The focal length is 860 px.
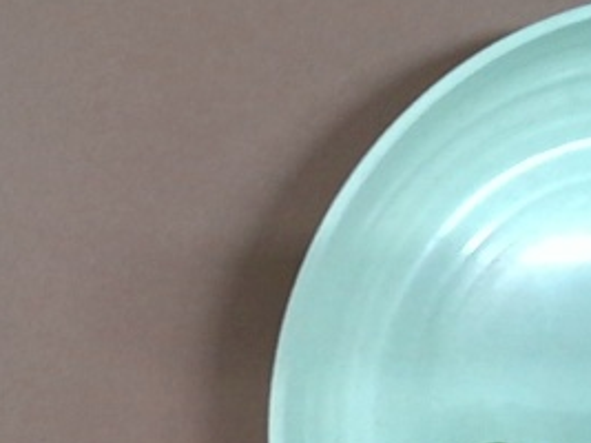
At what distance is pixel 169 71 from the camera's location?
0.693 ft

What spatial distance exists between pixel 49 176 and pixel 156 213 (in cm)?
2.7

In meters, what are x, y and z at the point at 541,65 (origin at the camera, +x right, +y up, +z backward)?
(0.056, 0.036, -0.207)

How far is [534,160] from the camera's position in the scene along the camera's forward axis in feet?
0.720

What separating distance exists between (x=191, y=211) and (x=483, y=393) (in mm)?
86

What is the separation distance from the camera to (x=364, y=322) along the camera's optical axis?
0.208 metres

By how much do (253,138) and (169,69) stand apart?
0.027 meters

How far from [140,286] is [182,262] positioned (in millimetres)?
12

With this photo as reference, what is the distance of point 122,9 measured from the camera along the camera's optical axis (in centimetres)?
21.0

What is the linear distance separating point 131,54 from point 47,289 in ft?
0.200

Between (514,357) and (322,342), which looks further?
(514,357)

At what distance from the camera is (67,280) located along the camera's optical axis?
206 millimetres

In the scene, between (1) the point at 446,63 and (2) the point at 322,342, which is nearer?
(2) the point at 322,342

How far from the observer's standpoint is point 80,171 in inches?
8.14

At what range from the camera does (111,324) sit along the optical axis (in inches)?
8.16

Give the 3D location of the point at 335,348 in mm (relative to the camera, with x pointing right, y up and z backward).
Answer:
(9, -30, -204)

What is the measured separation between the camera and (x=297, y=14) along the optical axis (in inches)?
8.55

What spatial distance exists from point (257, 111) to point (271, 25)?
2.2 centimetres

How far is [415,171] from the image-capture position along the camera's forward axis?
0.204 meters

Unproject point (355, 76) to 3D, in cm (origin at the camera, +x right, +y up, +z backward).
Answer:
(1.4, 3.6, -21.9)
